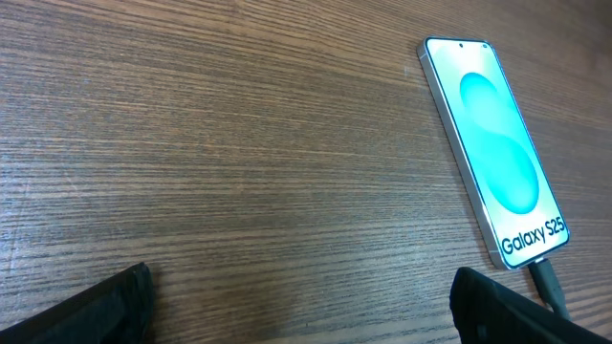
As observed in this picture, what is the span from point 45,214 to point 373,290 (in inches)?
4.87

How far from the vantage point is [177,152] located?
0.117m

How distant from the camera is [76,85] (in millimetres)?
109

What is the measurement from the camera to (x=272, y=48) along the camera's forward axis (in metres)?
0.150

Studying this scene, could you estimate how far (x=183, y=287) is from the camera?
10.6cm

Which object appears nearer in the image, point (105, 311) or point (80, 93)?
point (105, 311)

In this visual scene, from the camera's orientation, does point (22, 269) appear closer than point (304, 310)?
Yes

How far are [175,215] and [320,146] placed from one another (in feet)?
0.228

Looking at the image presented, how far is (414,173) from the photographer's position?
0.543 ft

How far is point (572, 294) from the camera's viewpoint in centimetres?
19.4

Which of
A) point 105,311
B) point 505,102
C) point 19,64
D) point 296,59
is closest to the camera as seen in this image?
point 105,311

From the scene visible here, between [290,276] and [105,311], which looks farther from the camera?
[290,276]

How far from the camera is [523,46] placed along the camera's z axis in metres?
0.263

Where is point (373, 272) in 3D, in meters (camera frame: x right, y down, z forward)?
(0.030, 0.045, 0.138)

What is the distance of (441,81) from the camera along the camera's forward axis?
18.7 centimetres

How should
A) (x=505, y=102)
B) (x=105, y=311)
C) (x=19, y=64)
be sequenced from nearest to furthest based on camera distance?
(x=105, y=311) → (x=19, y=64) → (x=505, y=102)

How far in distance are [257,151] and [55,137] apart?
69 millimetres

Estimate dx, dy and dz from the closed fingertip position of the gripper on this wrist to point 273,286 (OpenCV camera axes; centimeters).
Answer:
(-1.1, 1.0, 2.3)

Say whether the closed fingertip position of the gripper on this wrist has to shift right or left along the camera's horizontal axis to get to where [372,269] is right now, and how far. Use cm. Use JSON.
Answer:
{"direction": "right", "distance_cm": 3.1}

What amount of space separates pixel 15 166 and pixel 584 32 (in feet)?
1.588

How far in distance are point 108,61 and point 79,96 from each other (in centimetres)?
1.8

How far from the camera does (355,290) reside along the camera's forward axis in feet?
0.433

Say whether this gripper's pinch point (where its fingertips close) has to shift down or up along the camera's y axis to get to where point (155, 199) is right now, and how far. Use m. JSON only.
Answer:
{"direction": "up", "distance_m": 0.024}

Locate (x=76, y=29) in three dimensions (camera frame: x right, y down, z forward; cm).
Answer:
(-8.5, -5.4, 11.4)

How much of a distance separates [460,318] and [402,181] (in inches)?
3.13

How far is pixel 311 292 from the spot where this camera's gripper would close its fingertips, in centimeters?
3.2

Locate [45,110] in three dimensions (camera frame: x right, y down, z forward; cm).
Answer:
(-8.7, -2.1, 10.3)
